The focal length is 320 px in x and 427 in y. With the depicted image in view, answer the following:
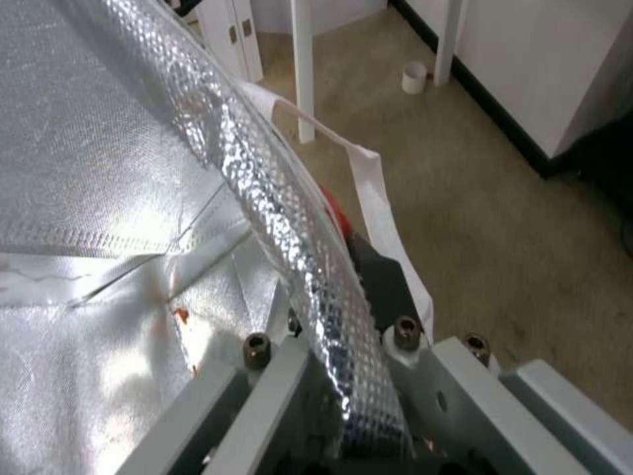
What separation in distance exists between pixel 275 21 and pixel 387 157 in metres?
0.74

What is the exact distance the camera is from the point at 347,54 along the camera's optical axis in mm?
1294

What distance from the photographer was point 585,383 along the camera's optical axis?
27.28 inches

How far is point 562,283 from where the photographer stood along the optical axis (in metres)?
0.80

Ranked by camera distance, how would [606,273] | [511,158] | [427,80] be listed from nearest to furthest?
[606,273] < [511,158] < [427,80]

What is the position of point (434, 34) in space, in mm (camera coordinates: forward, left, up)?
(1229, -456, 594)

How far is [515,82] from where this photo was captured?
946 millimetres

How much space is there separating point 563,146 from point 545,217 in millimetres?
160

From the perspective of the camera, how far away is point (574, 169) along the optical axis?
0.94 meters

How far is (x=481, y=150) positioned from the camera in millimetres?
1009

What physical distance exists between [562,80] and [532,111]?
0.354 feet

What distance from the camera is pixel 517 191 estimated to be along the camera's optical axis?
93.0 cm

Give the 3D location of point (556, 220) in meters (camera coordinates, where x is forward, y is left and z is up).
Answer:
(0.877, -0.665, 0.039)

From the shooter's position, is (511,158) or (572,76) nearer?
(572,76)

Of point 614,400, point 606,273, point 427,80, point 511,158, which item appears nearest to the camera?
point 614,400

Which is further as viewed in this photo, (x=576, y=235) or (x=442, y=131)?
(x=442, y=131)

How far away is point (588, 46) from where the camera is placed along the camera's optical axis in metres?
0.73

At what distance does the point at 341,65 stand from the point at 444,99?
405mm

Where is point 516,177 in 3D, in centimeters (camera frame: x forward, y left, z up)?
(95.3, -60.2, 14.0)

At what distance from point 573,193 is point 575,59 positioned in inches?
11.43

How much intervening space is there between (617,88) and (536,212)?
288 millimetres

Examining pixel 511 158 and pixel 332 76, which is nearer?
pixel 511 158

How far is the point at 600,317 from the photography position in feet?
2.47
